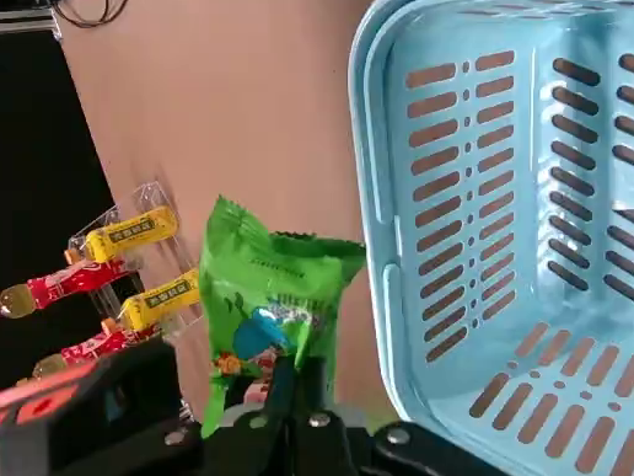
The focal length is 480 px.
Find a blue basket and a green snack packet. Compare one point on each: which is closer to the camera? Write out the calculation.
Blue basket: pixel (536, 92), depth ≈ 38.1 cm
Green snack packet: pixel (270, 287), depth ≈ 15.0 cm
Compare the depths: 15.0 < 38.1
Closer: green snack packet
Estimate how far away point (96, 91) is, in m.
1.110
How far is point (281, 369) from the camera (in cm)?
13.7
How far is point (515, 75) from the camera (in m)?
0.369
